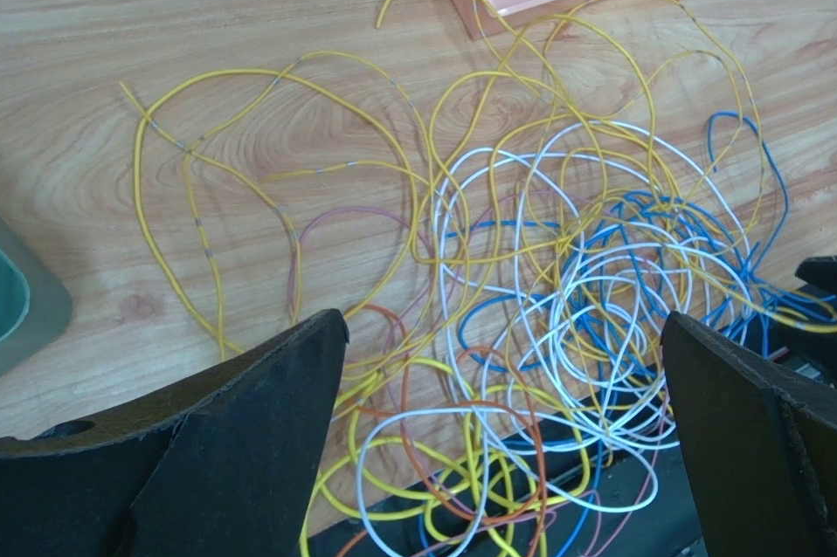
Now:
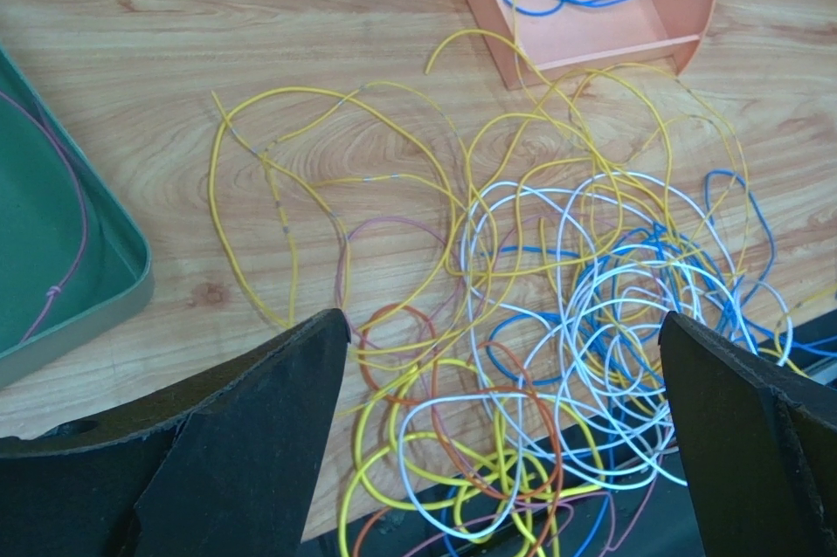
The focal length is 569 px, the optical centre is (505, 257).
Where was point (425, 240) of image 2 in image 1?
[383, 223]
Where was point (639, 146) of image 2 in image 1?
[631, 91]
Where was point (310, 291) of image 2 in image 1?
[255, 292]
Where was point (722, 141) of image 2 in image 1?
[729, 77]
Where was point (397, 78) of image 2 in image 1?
[341, 38]
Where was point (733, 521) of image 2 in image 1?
on the gripper
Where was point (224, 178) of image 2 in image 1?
[144, 175]
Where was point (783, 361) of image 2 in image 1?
[800, 318]
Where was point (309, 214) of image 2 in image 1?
[247, 207]
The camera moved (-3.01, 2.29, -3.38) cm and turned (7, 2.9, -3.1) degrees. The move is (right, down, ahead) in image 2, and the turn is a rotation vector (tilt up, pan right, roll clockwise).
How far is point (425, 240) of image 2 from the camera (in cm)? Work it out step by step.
In image 1: (383, 223)
Lens distortion: small
Without the rotation = (383, 223) rotated by (-7, -2.9, 3.1) degrees = (353, 285)
Shift in x = 353 − 425 = -72 px
Pixels from centre = 353 − 505 = -152 px
Depth = (focal length × move right − pixels from centre × move ahead) / shift = (569 × (-3.01) − (-152) × (-3.38)) / (-72) = (-1712.69 − 513.76) / (-72) = -2226.45 / (-72) = 30.9 cm
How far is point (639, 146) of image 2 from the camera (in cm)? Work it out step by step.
In image 1: (631, 91)
Lens distortion: small
Without the rotation = (631, 91) rotated by (-7, -2.9, 3.1) degrees = (605, 171)
Shift in x = 605 − 639 = -34 px
Pixels from centre = 605 − 505 = 100 px
Depth = (focal length × move right − pixels from centre × move ahead) / shift = (569 × (-3.01) − 100 × (-3.38)) / (-34) = (-1712.69 − (-338)) / (-34) = -1374.69 / (-34) = 40.4 cm
